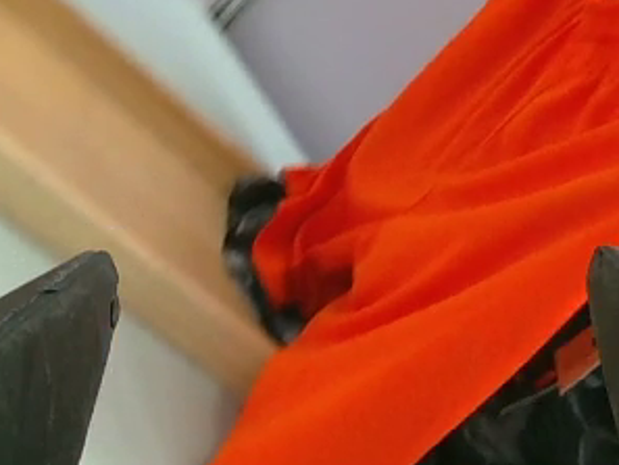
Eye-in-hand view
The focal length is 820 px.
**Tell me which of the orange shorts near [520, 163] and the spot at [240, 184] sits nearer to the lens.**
The orange shorts near [520, 163].

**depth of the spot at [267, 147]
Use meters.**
0.992 m.

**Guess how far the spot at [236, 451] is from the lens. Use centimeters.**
53.8 cm.

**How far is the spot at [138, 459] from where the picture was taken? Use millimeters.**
557 mm.

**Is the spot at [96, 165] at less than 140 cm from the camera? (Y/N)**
Y.

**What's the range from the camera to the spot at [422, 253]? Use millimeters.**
539 mm.

